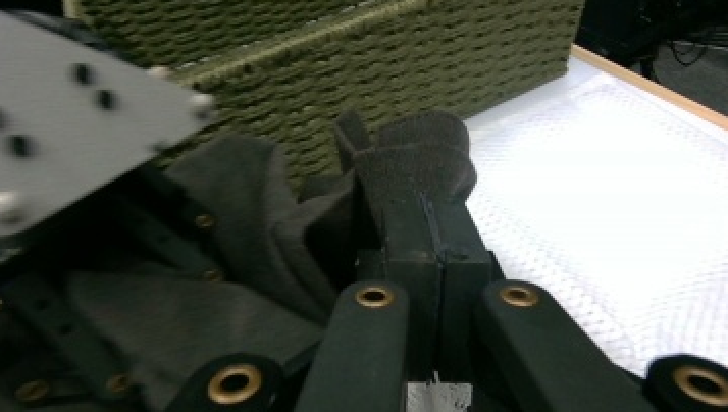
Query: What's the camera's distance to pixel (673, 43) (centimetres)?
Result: 155.8 centimetres
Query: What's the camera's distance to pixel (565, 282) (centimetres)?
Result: 26.7 centimetres
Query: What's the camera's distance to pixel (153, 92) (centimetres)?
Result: 11.5 centimetres
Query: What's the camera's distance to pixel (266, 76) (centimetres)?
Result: 26.9 centimetres
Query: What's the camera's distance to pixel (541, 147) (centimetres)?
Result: 35.0 centimetres
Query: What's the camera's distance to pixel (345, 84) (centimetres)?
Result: 30.2 centimetres
